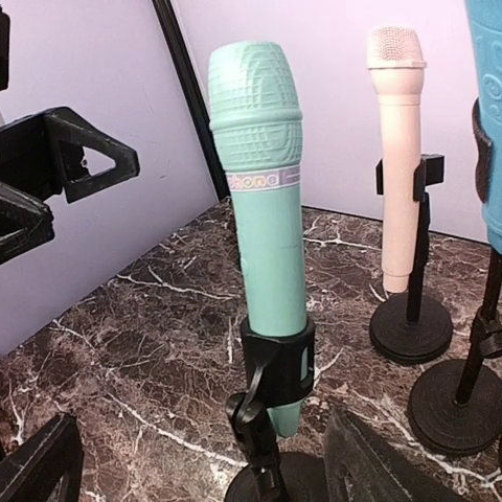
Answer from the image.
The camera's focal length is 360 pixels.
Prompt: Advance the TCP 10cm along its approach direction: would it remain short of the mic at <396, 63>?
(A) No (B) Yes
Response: B

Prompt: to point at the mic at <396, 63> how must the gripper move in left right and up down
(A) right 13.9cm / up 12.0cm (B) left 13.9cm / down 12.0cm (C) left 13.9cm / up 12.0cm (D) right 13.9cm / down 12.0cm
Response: A

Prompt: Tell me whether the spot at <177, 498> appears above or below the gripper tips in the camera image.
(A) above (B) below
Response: B

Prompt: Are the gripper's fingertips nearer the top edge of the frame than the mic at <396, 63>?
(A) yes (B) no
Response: B

